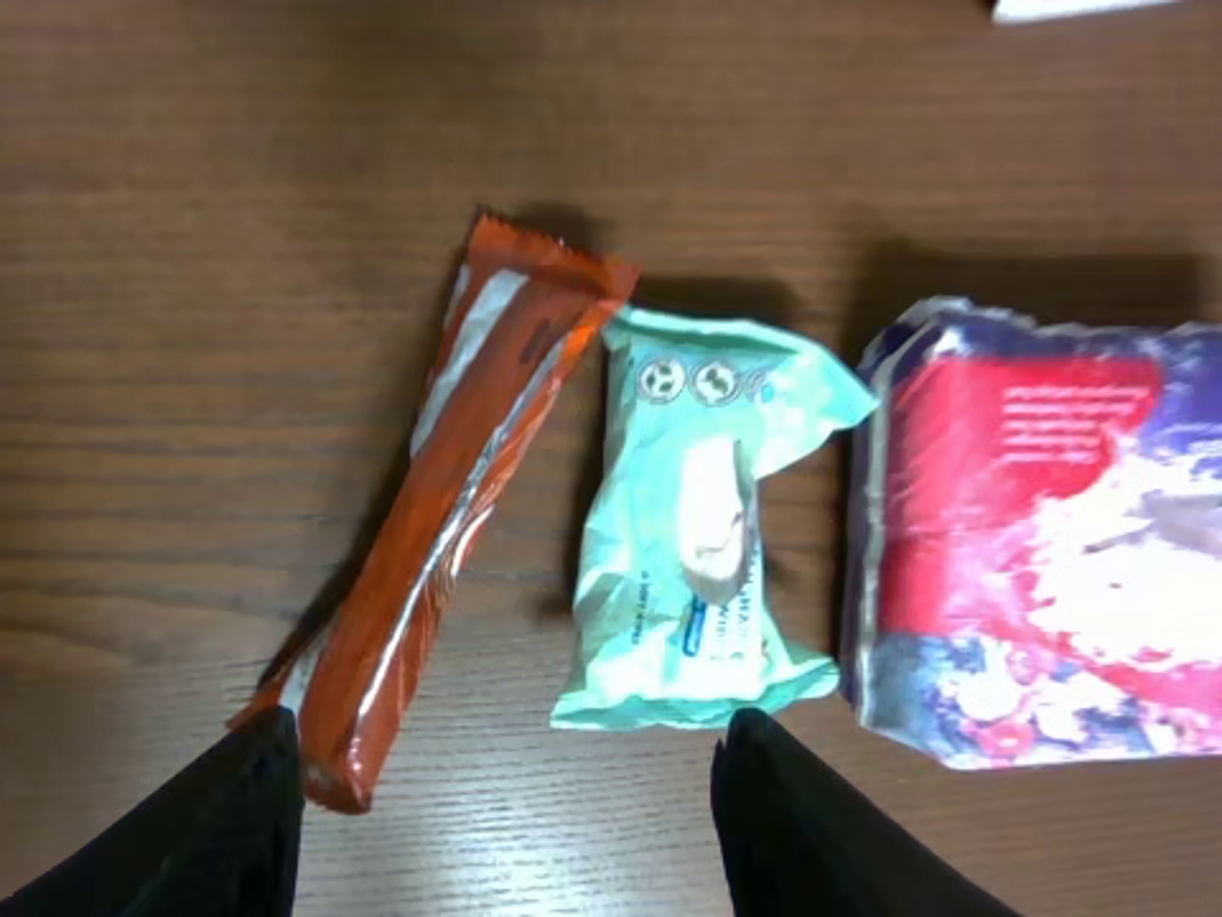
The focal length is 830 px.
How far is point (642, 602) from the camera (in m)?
0.233
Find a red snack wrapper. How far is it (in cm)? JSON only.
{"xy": [538, 294], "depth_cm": 23.1}
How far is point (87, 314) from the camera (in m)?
0.241
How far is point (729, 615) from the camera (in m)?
0.227
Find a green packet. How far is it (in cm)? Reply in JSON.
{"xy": [737, 396], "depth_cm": 22.8}
